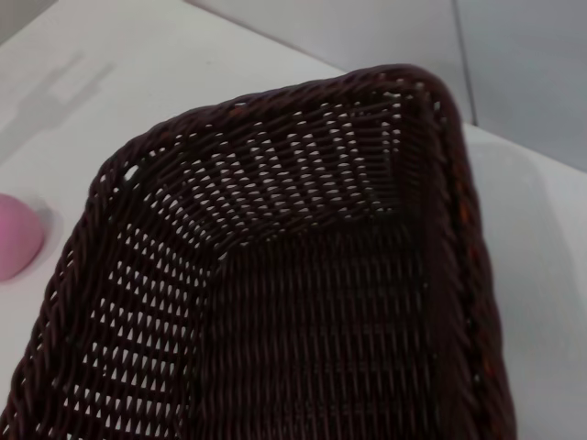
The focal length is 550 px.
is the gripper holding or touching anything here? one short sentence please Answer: no gripper fingers are visible, so nothing can be seen being held or touched.
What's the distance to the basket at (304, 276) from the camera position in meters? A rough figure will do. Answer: 0.36 meters
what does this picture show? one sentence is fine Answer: a dark brown woven basket that looks empty sits on a white surface, with a rounded pink object partly in view at the left edge.
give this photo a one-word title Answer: basket
